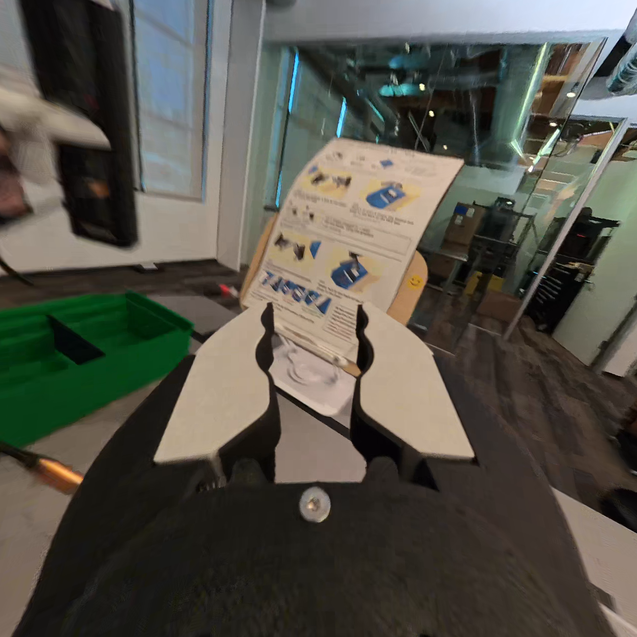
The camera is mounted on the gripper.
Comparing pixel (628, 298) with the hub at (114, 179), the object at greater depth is pixel (628, 298).
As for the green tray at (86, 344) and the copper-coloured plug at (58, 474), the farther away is the green tray.
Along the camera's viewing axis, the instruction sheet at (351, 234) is 48.3 centimeters out.
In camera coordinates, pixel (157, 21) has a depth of 231.8 centimeters.
